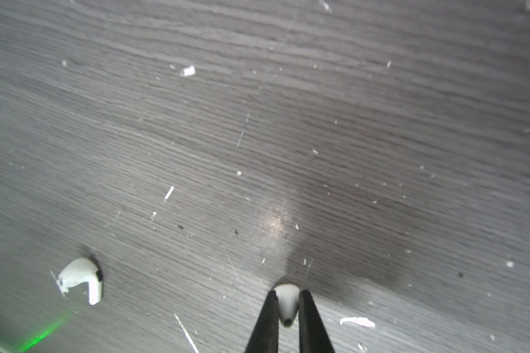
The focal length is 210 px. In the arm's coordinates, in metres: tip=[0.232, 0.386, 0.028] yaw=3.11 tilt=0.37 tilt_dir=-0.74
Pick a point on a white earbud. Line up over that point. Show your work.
White earbud: pixel (287, 304)
Where the gripper would land: (290, 291)
Offset right in the picture ≈ 0.000 m
Offset up in the picture ≈ -0.003 m
Picture right, in the arm's axes = (cos(yaw), sin(yaw)) = (cos(3.11), sin(3.11)) = (-1.000, 0.032)
Picture up, in the arm's axes = (-sin(yaw), cos(yaw)) = (-0.032, -1.000)
Move = offset right · picture right + offset up · picture up = 0.000 · (-1.000, 0.032) + (-0.003) · (-0.032, -1.000) = (0.000, 0.003) m
Goal = tip + move = (0.232, 0.386) + (0.000, 0.003) = (0.232, 0.389) m
Distance to move = √(0.000² + 0.003²) = 0.003 m
Lined up already (within 0.02 m)? 0.003 < 0.02, so yes
